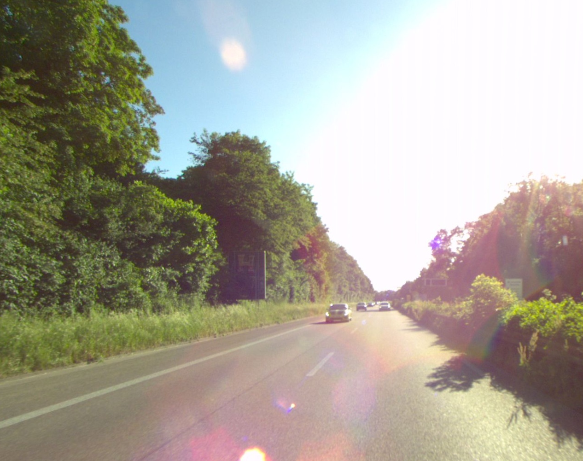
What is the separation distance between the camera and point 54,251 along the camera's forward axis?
17630mm

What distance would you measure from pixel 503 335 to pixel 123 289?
16.6 metres

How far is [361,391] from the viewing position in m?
7.29

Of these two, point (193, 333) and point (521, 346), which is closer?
point (521, 346)

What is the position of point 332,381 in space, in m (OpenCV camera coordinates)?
(0.88, 3.14, 8.38)

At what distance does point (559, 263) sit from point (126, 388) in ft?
172

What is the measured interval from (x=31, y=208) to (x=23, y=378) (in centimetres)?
793

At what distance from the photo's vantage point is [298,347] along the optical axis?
1551 cm

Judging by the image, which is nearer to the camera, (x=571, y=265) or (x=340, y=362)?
(x=340, y=362)

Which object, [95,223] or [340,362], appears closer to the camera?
[340,362]

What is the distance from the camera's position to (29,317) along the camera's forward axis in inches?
627

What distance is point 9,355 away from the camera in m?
11.0

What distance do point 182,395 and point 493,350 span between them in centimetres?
796

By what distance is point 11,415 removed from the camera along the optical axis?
24.6 ft

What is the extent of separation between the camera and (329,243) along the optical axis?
7527cm

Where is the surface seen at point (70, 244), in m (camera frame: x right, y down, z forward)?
(-7.83, 0.73, 17.79)

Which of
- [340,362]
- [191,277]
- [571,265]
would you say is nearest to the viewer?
[340,362]

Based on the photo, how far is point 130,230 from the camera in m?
23.1

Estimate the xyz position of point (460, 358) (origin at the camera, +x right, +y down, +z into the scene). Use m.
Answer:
(4.67, 3.47, 10.51)

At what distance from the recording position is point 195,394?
26.3 ft

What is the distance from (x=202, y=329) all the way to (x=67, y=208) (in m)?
7.14

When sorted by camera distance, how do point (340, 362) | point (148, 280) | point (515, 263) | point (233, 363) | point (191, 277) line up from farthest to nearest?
point (515, 263), point (191, 277), point (148, 280), point (233, 363), point (340, 362)

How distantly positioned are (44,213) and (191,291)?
1303cm
